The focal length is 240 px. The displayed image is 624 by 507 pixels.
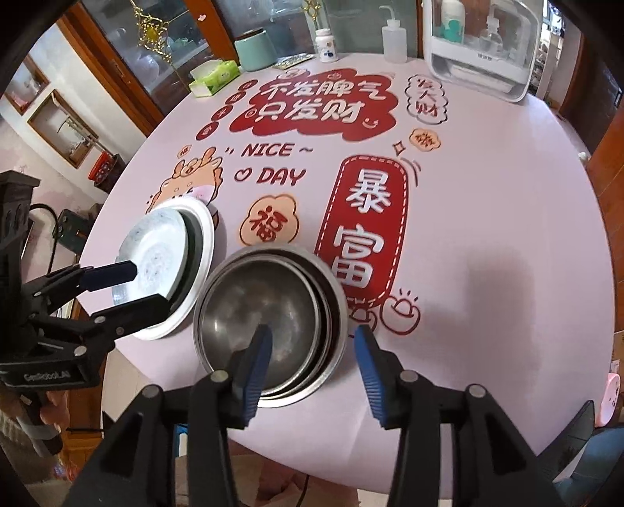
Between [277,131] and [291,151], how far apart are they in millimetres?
70

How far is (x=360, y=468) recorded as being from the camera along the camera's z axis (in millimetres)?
176

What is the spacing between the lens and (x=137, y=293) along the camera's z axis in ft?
0.955

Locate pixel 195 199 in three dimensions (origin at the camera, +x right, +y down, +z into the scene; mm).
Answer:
(-177, -104, 318)

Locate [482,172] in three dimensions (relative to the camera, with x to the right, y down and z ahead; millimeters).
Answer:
(243, -138, 259)

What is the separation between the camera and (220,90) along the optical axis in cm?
51.2

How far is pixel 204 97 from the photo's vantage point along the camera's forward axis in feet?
1.708

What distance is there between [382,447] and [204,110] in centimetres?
75.3

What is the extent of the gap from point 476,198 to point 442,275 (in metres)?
0.125

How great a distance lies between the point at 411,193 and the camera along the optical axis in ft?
0.883

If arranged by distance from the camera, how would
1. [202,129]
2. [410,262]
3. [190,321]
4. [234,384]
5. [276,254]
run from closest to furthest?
[234,384] → [276,254] → [410,262] → [190,321] → [202,129]

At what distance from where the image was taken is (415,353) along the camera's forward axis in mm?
209

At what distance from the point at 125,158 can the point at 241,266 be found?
191.4 centimetres

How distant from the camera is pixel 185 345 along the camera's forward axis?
26.1 cm

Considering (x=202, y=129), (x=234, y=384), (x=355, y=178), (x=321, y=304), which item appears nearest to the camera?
(x=234, y=384)

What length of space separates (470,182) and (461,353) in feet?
0.729

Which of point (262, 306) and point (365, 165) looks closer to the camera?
point (262, 306)

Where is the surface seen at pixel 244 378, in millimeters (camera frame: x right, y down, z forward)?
(-25, 39, 77)

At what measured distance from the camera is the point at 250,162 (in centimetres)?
34.6

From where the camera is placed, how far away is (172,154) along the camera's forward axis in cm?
42.7

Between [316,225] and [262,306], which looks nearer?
[262,306]

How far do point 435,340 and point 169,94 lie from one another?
56.00 inches

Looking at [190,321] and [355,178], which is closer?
[190,321]
